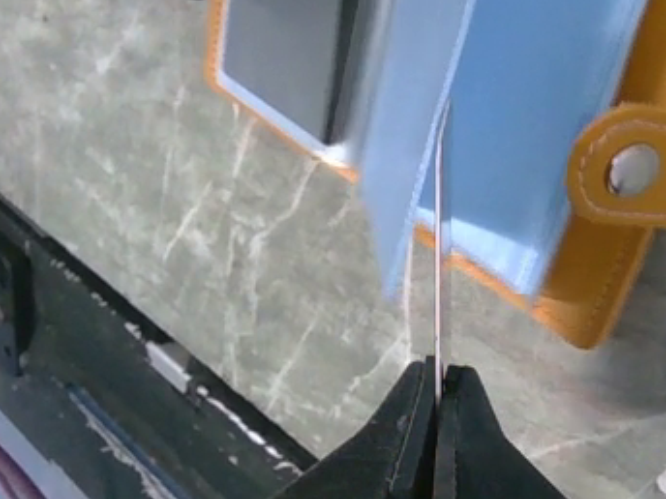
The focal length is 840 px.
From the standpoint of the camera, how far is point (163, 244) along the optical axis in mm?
334

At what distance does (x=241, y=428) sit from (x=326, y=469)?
0.230 m

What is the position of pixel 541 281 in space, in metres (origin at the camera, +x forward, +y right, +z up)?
(0.175, 0.044, -0.007)

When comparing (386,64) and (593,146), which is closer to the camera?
(593,146)

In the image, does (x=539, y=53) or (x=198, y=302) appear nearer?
(x=539, y=53)

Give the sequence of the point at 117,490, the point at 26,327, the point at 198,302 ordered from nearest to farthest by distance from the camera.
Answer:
the point at 198,302 < the point at 117,490 < the point at 26,327

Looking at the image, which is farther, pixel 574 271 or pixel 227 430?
pixel 227 430

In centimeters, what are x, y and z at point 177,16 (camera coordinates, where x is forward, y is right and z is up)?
(29.0, -5.0, 7.6)

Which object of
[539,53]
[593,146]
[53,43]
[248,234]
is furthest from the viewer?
[53,43]

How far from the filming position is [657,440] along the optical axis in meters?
0.182

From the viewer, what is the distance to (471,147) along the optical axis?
0.559 feet

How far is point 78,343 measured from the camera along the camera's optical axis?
0.411 meters

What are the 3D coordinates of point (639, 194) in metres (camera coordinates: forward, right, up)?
(0.135, 0.051, 0.009)

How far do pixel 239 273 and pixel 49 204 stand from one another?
14.4cm

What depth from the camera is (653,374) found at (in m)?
0.179

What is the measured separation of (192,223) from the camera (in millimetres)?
313

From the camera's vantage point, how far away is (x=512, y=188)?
170mm

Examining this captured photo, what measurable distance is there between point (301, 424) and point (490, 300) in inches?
4.12

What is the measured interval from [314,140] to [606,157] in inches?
4.40

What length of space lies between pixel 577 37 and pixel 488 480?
0.097 m

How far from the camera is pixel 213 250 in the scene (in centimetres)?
30.7

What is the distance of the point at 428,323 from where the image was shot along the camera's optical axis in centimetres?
23.1

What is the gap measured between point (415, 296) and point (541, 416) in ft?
0.161
